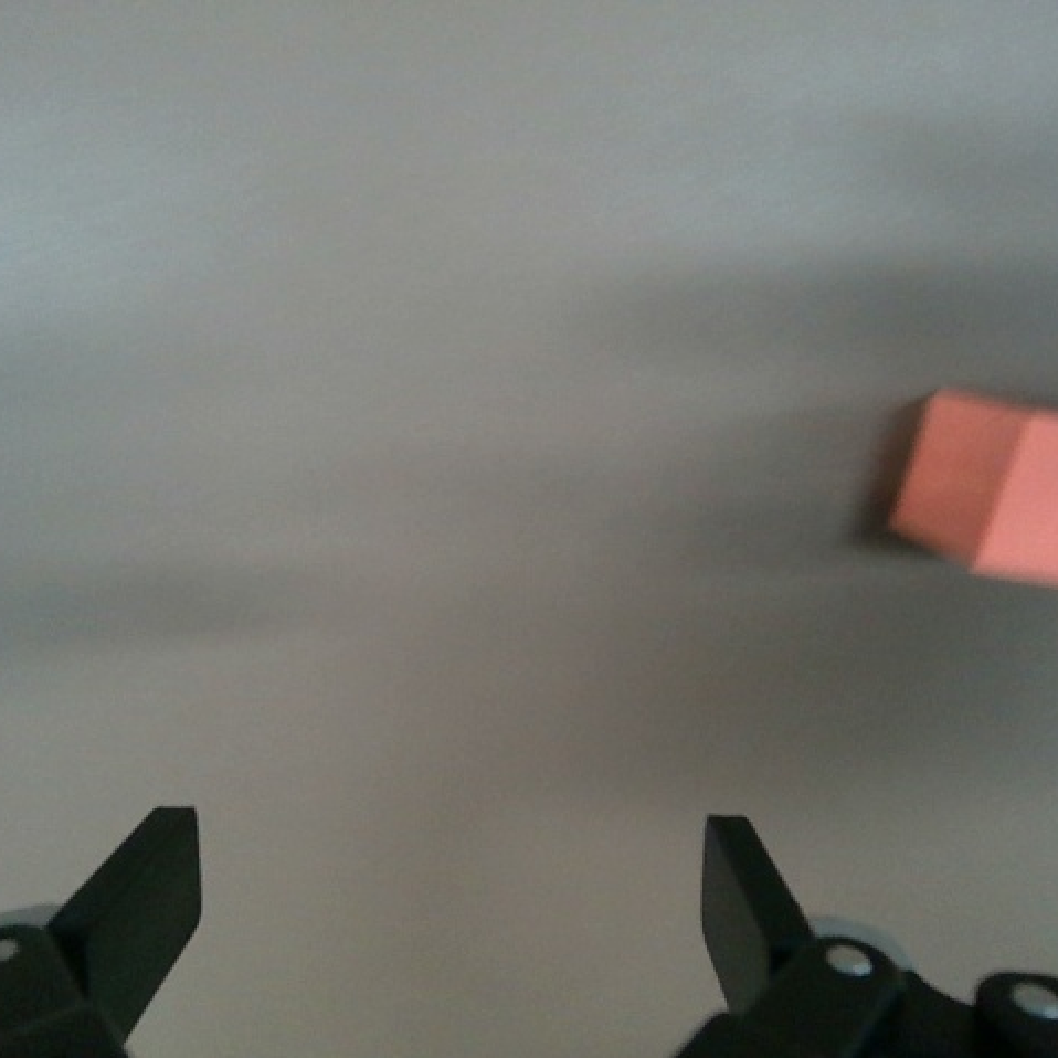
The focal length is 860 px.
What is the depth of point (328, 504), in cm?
35.2
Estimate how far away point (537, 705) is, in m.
0.387
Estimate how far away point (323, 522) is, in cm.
35.4
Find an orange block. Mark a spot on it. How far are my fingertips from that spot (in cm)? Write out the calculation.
Where the fingertips would meet: pixel (452, 863), depth ≈ 16.4 cm
Orange block: pixel (1032, 495), depth ≈ 30.4 cm
Ahead = object depth − fingertip depth = 30.4 − 16.4 = 14.0 cm
Right of the fingertips ≈ 19.9 cm
Down from the fingertips ≈ -7.8 cm
Total distance = √(ahead² + right² + down²) = √(14.0² + 19.9² + (-7.8)²) = 25.6 cm
